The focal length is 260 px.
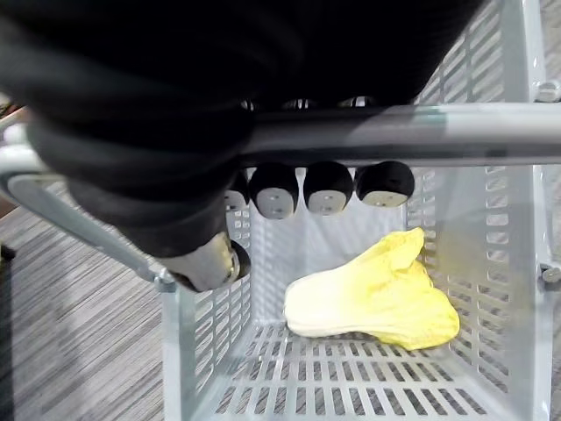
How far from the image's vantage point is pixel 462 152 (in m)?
0.075

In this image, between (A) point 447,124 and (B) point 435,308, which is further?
(B) point 435,308

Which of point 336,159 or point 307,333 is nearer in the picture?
point 336,159

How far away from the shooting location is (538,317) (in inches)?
6.66

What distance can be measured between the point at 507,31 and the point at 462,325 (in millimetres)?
237

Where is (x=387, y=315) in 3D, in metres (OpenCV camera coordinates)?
(0.123, 0.102, 0.284)

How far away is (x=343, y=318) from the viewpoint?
296mm

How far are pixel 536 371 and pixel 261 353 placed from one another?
0.725ft

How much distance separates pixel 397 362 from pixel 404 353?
16mm

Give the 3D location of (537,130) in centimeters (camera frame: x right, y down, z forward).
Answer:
(7.0, -2.4, 6.9)

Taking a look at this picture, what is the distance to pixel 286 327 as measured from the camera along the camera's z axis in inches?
12.67

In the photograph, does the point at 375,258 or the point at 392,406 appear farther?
the point at 375,258

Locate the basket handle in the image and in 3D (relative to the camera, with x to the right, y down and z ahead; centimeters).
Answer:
(420, 137), at (4.0, -2.3, 7.3)

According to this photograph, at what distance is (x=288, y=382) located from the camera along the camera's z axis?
23.9 cm

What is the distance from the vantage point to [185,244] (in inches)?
2.83

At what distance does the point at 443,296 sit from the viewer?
0.268 metres

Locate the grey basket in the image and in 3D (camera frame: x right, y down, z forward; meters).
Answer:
(517, 263), at (0.171, 0.030, 0.184)

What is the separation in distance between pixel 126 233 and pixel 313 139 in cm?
5.5

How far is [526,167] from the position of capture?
16.6 centimetres
